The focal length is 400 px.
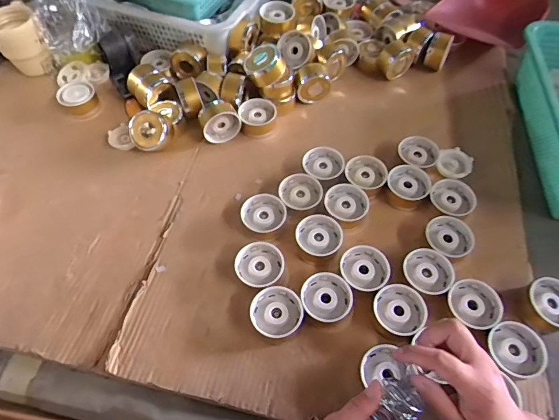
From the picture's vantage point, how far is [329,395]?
0.48 m

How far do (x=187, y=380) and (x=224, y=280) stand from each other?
0.450 ft

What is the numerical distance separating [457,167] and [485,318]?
0.23 m

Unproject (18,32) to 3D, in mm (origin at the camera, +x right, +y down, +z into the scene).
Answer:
(-484, -327, 740)

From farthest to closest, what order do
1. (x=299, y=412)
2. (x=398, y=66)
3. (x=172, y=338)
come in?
1. (x=398, y=66)
2. (x=172, y=338)
3. (x=299, y=412)

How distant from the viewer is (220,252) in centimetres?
59.5

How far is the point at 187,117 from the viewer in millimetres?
707

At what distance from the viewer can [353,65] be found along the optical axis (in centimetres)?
75.1

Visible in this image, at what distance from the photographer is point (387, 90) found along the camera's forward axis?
718 mm

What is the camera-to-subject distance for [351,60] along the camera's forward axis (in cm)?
74.0

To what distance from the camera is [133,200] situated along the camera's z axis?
638 mm

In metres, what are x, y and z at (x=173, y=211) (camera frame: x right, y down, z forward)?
(-0.167, 0.002, 0.632)

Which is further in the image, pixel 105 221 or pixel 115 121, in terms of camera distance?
pixel 115 121

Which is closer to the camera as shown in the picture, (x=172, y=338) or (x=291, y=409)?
(x=291, y=409)

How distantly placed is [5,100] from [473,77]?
0.83m

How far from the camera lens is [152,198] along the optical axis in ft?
2.10

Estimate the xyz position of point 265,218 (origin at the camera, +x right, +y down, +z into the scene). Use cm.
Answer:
(-2.1, 1.3, 59.2)

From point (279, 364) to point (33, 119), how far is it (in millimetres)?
615

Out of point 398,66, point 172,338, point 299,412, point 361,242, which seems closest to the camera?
point 299,412

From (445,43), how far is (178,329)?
2.030ft

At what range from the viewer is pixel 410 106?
702 mm

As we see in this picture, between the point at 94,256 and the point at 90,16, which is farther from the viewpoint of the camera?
the point at 90,16

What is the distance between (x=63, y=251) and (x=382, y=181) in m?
0.49
